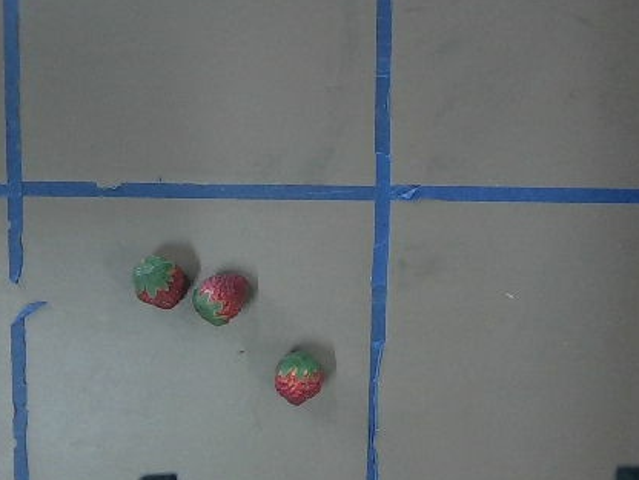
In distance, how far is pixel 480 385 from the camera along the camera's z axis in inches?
19.06

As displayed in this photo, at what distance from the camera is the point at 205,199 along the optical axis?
47.6cm

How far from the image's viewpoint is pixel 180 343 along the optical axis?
48.6 cm

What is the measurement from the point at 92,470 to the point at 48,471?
0.031m

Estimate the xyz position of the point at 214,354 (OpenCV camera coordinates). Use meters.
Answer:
(-0.071, 0.078, 0.487)

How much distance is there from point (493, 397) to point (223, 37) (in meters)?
0.301

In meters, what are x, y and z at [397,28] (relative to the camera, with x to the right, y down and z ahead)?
(0.050, -0.137, 0.461)

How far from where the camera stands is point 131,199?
47.7cm

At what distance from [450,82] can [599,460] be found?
27.8 cm

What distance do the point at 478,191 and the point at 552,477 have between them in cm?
20.4

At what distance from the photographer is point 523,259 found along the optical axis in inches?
18.69

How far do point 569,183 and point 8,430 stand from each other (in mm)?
414

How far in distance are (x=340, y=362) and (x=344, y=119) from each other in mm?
163

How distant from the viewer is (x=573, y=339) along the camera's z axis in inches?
18.88

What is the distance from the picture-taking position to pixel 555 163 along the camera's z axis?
46.8cm

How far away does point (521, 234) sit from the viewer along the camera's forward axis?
0.473 metres

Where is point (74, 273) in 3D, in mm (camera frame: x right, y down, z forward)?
(-164, 22, 483)

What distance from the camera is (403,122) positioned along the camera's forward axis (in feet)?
1.532
